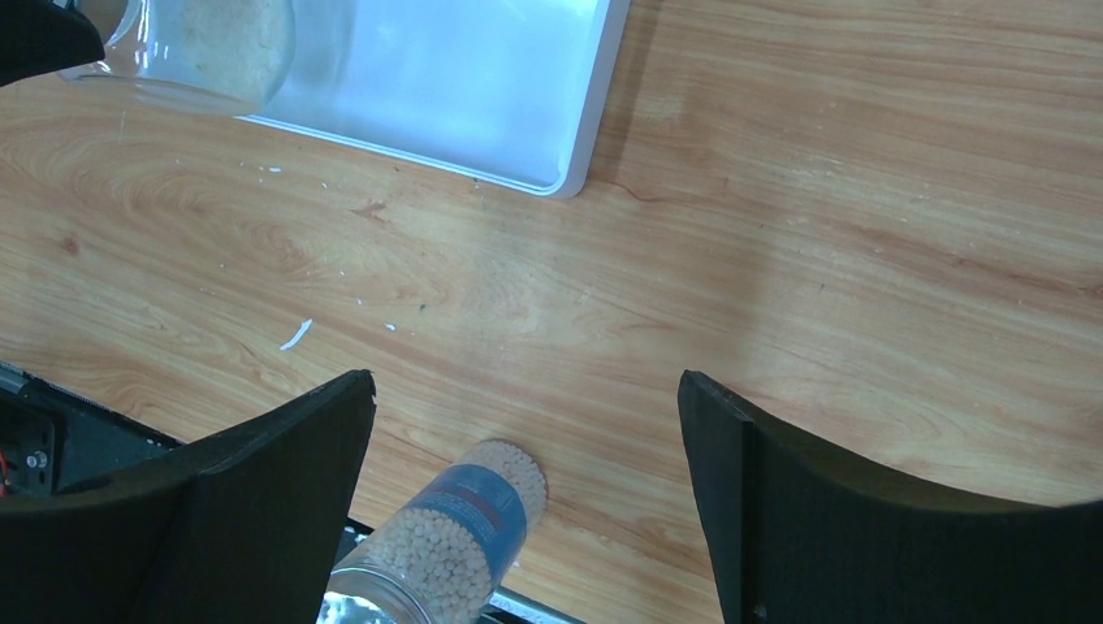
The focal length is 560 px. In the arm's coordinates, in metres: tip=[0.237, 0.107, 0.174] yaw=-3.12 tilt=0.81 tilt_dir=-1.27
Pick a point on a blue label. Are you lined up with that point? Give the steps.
Blue label: at (468, 493)
Spot straight below the gripper: (620, 318)
Error right in the picture ~ -0.061 m
Error up in the picture ~ -0.078 m
Picture right, in the arm's axes = (cos(yaw), sin(yaw)) = (cos(-3.12), sin(-3.12)) = (-1.000, -0.022)
Picture up, in the arm's axes = (-sin(yaw), cos(yaw)) = (0.022, -1.000)
Move = error right * picture right + error up * picture up = -0.061 * (-1.000, -0.022) + (-0.078) * (0.022, -1.000) = (0.059, 0.079) m
New position = tip + move = (0.237, 0.107) + (0.059, 0.079) = (0.296, 0.186) m
Distance to move = sqrt(0.059**2 + 0.079**2) = 0.099 m
Lined up (within 0.02 m)? 0.099 >= 0.02, so no
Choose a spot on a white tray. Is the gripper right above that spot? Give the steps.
White tray: at (457, 85)
Spot straight below the gripper: (620, 318)
Error right in the picture ~ -0.090 m
Error up in the picture ~ 0.128 m
Picture right, in the arm's axes = (cos(yaw), sin(yaw)) = (cos(-3.12), sin(-3.12)) = (-1.000, -0.022)
Picture up, in the arm's axes = (-sin(yaw), cos(yaw)) = (0.022, -1.000)
Move = error right * picture right + error up * picture up = -0.090 * (-1.000, -0.022) + 0.128 * (0.022, -1.000) = (0.093, -0.126) m
New position = tip + move = (0.237, 0.107) + (0.093, -0.126) = (0.330, -0.019) m
Distance to move = sqrt(0.093**2 + (-0.126)**2) = 0.157 m
Lined up (within 0.02 m)? 0.157 >= 0.02, so no
